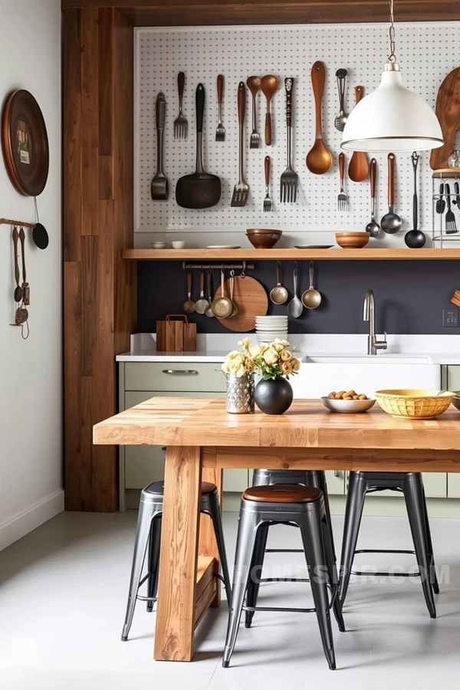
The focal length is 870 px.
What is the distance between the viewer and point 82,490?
16.9 ft

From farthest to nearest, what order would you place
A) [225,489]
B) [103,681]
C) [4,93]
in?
[225,489] → [4,93] → [103,681]

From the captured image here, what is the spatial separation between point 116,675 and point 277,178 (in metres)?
3.51

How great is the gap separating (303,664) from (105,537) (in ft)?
6.02

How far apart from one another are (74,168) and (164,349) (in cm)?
125

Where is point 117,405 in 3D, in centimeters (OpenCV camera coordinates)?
(-66, 36, 516)

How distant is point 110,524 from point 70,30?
2857 mm

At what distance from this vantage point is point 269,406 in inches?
123

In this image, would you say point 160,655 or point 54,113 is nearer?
point 160,655

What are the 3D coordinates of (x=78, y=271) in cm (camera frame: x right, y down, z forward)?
(-89, -43, 513)

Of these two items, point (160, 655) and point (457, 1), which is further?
point (457, 1)

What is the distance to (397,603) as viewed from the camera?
11.7 feet

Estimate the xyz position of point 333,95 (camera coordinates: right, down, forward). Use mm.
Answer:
(652, -1566, 5473)

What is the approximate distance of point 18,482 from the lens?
14.8 feet

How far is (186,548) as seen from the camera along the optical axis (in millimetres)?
2936

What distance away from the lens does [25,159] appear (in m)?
4.50

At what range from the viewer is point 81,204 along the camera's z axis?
16.8ft

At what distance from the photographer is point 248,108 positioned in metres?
5.54

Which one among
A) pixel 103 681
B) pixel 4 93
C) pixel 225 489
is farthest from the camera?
pixel 225 489

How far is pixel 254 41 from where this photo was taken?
18.1ft

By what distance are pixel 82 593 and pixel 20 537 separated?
0.96 meters

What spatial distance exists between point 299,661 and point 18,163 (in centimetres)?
277
